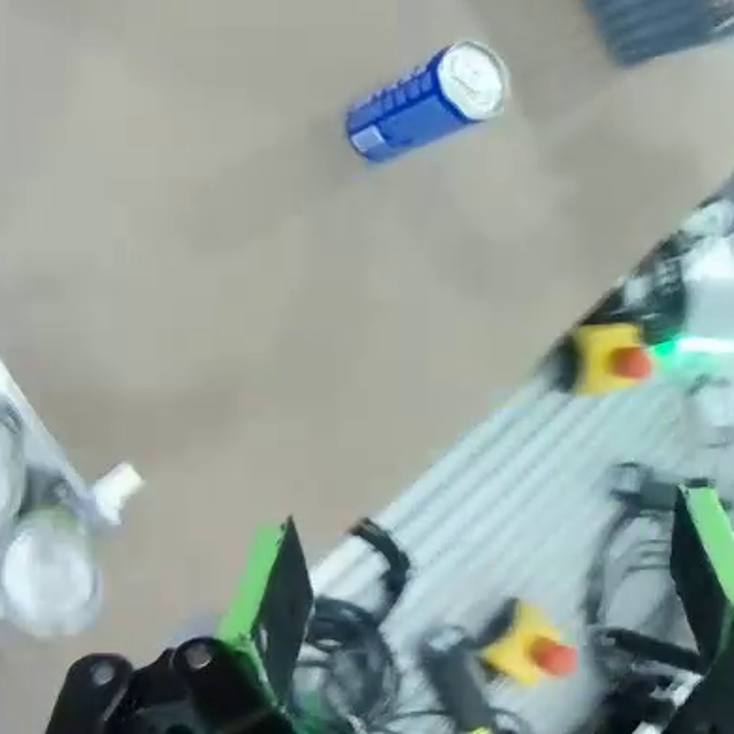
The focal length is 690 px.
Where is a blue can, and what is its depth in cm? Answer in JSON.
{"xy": [455, 91], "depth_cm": 40.3}
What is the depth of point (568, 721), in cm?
81.2
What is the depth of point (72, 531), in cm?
26.0
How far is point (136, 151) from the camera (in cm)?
41.2
